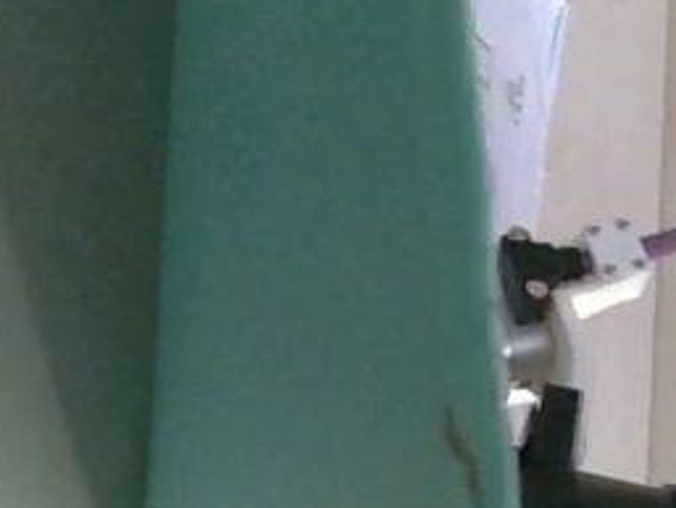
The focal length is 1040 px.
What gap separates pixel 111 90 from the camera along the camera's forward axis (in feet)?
0.856

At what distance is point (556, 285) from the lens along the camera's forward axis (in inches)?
11.78

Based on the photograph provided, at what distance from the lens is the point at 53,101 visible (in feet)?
0.804

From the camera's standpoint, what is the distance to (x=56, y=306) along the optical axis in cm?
24.6

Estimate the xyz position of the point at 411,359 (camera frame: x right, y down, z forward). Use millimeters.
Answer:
(5, 7, 72)

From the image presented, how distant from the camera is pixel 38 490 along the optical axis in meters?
0.241

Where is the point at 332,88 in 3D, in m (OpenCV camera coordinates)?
(0.000, -0.014, 0.087)

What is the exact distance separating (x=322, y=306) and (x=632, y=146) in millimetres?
596

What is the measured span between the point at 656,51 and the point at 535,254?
1.454 ft

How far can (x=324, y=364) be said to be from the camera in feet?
0.298

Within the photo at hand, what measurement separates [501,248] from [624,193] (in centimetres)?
35.5

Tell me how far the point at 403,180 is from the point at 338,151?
0.014m

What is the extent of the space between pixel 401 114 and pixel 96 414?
201mm

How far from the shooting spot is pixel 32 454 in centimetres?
23.9

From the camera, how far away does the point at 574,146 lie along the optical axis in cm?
55.9

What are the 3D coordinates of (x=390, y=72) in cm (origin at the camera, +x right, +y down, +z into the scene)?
(0.4, -1.3, 7.4)

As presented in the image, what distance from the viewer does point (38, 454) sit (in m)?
0.241

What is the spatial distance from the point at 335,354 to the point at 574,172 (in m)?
0.492
